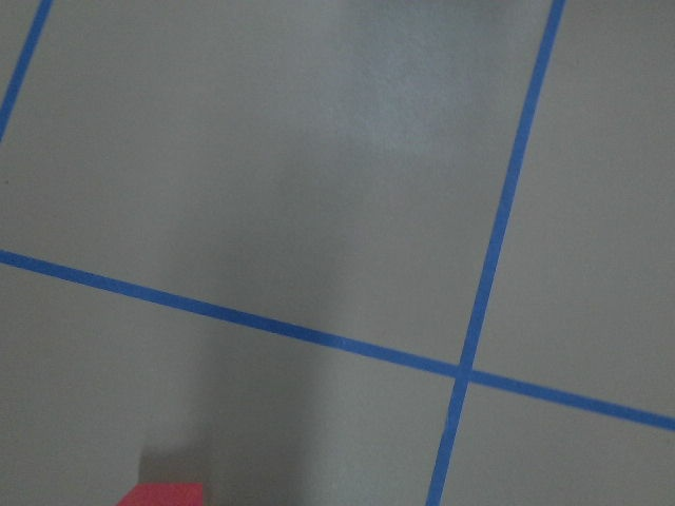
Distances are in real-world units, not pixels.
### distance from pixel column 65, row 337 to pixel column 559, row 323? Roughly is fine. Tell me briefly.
Around 15 in, point to point.

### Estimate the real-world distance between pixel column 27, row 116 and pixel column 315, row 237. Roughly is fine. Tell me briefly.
About 9 in.

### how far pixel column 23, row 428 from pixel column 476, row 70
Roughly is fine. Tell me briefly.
My estimate is 17 in.

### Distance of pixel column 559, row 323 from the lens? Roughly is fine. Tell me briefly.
I'd estimate 14 in.

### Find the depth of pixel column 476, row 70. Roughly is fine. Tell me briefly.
The camera is 14 in from pixel column 476, row 70.

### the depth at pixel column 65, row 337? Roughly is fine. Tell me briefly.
Somewhere near 15 in.

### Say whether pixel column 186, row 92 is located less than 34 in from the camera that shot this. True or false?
True.

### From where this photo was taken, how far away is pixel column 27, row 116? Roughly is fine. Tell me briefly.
Roughly 15 in from the viewpoint.

